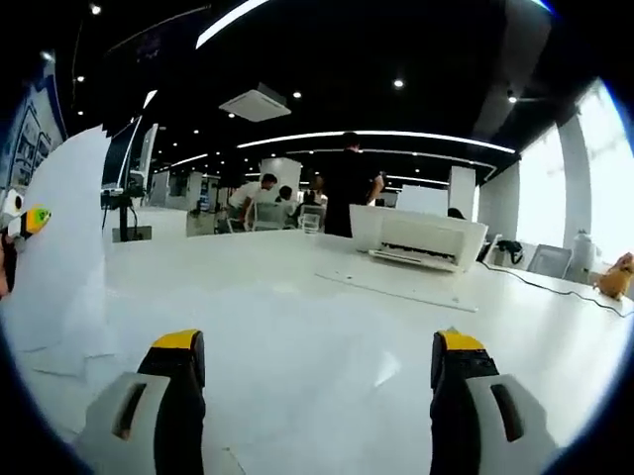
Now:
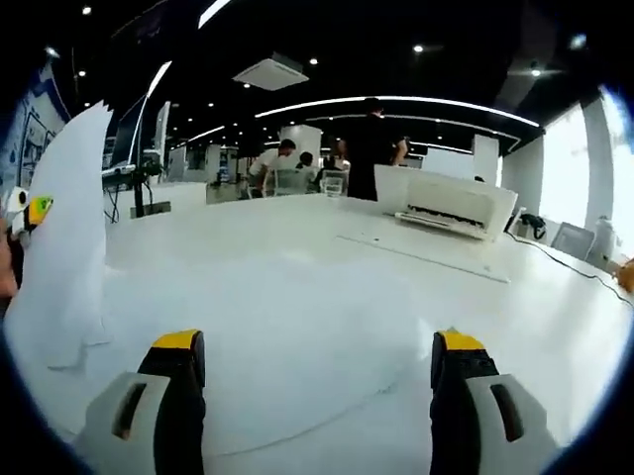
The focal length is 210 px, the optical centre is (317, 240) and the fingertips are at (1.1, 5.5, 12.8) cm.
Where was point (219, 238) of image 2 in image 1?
[205, 271]
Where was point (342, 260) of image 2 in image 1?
[318, 297]
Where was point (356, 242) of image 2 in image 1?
[330, 280]
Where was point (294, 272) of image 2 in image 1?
[277, 306]
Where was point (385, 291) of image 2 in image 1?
[357, 324]
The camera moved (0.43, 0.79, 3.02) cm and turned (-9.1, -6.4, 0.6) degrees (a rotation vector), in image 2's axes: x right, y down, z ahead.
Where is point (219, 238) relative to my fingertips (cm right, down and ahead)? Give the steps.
In image 1: (205, 271)
Lens distortion: too large to triangulate
Depth: about 30.0 cm
Right of the camera: about -15.2 cm
Down from the camera: about -0.3 cm
Offset = (right, down, depth) - fingertips = (-15.2, -0.3, 30.0) - (1.1, 5.5, 12.8) = (-16.3, -5.8, 17.2) cm
If I closed now, would that point be between the fingertips? no
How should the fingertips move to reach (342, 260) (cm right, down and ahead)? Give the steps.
In image 1: (318, 297)
Lens distortion: small
Without the rotation = (318, 297) rotated by (9.1, 6.4, -0.6) degrees = (342, 262)
Parallax in y = 262 - 260 = 2 px, too small to triangulate
Depth: about 25.7 cm
Right of the camera = (x - centre x) * depth / focal length = (342 - 317) * 25.7 / 210 = 3.1 cm
Down from the camera = (y - centre y) * depth / focal length = (260 - 240) * 25.7 / 210 = 2.4 cm
Offset = (right, down, depth) - fingertips = (3.1, 2.4, 25.7) - (1.1, 5.5, 12.8) = (2.0, -3.1, 12.9) cm
If I closed now, would that point be between the fingertips? no
